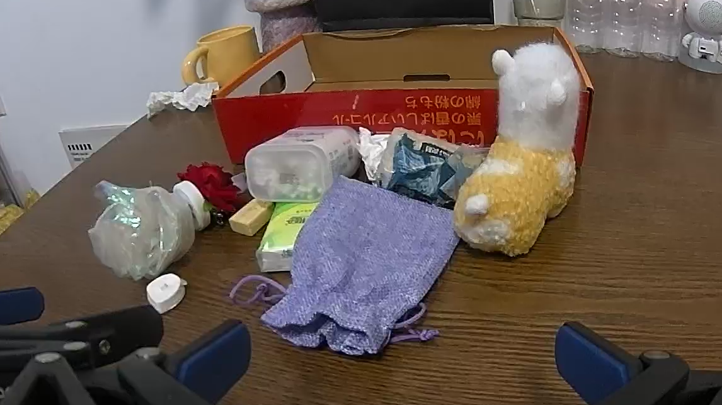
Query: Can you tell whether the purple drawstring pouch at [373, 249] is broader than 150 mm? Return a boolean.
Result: false
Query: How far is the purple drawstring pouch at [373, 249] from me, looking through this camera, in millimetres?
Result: 293
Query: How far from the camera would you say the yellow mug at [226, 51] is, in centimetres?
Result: 64.3
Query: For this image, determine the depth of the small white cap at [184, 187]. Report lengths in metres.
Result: 0.331
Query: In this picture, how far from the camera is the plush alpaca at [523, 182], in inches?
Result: 10.8
